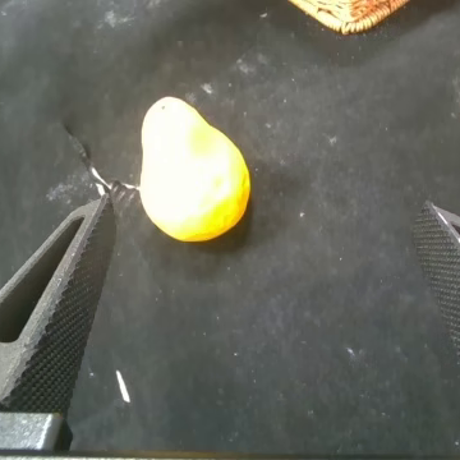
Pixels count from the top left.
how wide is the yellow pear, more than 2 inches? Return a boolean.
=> true
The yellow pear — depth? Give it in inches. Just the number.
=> 9.3
